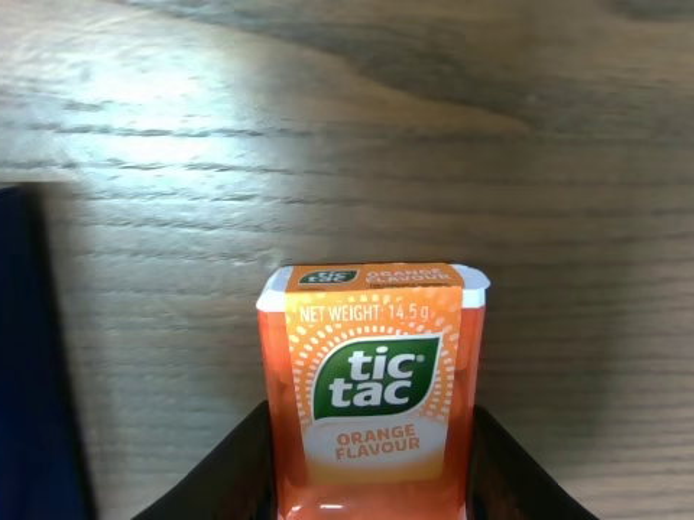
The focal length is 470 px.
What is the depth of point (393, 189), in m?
0.088
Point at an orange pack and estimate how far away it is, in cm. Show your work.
Position in the image: (370, 325)
Endpoints: (269, 392), (473, 392)
Size in the image = 473 − 269 = 204 px
Real size ≈ 3.6 cm
Distance = focal length × real size / size in the image = 470 × 3.6 / 204 = 8.3 cm
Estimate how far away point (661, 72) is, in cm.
8.5
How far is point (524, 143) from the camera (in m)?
0.088
